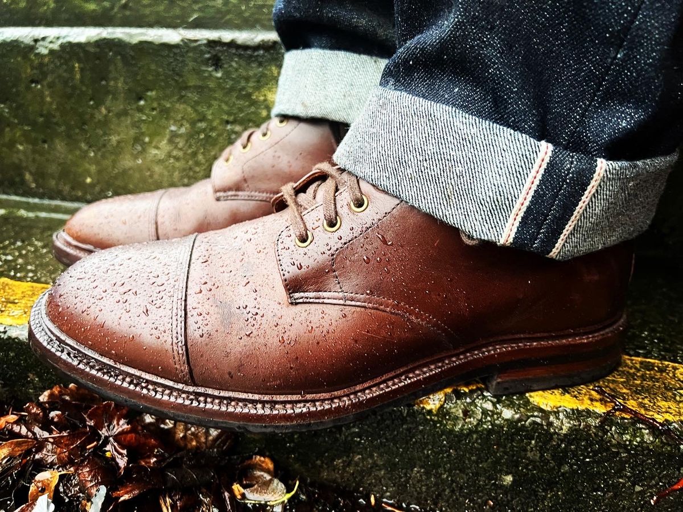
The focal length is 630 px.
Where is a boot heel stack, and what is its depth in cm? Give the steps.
Location: (561, 364)
Endpoints: (486, 388), (621, 345)
Span in pixels = √((621 - 486)² + (388 - 345)²) = 142 px
True span ≈ 7.6 cm
Distance = focal length × true span / span in pixels = 630 × 7.6 / 142 = 33.7 cm
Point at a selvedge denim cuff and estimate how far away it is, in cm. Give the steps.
Location: (501, 177)
Endpoints: (348, 136), (651, 218)
Span in pixels = √((651 - 348)² + (218 - 136)²) = 314 px
True span ≈ 13.8 cm
Distance = focal length × true span / span in pixels = 630 × 13.8 / 314 = 27.7 cm
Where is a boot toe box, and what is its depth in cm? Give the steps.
Location: (127, 306)
Endpoints: (54, 284), (184, 323)
Span in pixels = √((184 - 54)² + (323 - 284)²) = 136 px
True span ≈ 6.8 cm
Distance = focal length × true span / span in pixels = 630 × 6.8 / 136 = 31.5 cm
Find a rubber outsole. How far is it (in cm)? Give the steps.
Location: (345, 402)
Endpoints: (45, 361), (619, 361)
Span in pixels = 619 - 45 = 574 px
True span ≈ 29.2 cm
Distance = focal length × true span / span in pixels = 630 × 29.2 / 574 = 32.0 cm
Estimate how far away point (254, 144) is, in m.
0.44
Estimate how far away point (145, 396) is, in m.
0.31
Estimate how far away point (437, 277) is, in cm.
30.7
